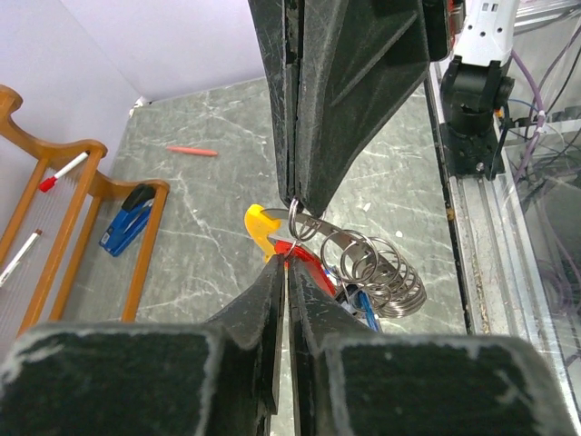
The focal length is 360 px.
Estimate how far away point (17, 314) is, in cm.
54.5
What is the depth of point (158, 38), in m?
0.802
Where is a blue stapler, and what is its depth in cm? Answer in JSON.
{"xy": [132, 218], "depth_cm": 69.2}
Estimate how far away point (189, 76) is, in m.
0.889
